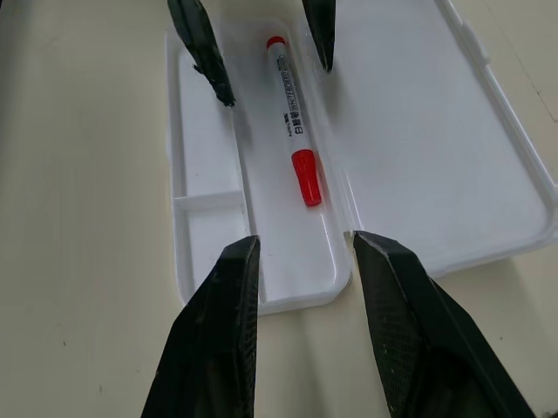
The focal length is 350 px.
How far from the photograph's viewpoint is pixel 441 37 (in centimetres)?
20.0

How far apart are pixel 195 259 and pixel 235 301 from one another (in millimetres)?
123

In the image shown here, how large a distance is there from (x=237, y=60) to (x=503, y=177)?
0.177 meters

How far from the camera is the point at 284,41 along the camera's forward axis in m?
0.243

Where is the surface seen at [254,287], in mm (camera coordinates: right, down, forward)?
(-5, 19, 83)

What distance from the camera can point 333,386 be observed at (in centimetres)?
16.4

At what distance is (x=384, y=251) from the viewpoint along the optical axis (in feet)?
0.258

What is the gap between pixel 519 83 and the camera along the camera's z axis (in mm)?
250

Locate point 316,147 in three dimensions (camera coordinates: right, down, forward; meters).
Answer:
(0.025, -0.037, 0.208)

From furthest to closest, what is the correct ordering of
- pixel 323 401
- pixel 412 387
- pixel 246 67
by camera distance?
pixel 246 67 > pixel 323 401 > pixel 412 387

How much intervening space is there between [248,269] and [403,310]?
1.30 inches

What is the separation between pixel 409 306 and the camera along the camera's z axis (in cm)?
6.4

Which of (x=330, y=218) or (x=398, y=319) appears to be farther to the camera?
(x=330, y=218)

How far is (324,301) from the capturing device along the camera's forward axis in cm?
17.8

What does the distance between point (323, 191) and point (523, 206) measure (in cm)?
9.7

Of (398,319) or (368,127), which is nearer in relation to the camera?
(398,319)

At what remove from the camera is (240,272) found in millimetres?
75

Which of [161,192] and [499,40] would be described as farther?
[499,40]

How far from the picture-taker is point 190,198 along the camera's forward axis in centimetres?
19.0

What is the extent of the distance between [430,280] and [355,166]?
0.432 feet

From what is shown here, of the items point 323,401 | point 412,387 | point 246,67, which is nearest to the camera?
point 412,387

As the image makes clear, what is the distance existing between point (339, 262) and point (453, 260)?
0.056 m

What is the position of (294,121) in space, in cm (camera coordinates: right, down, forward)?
(1.2, -5.4, 21.2)
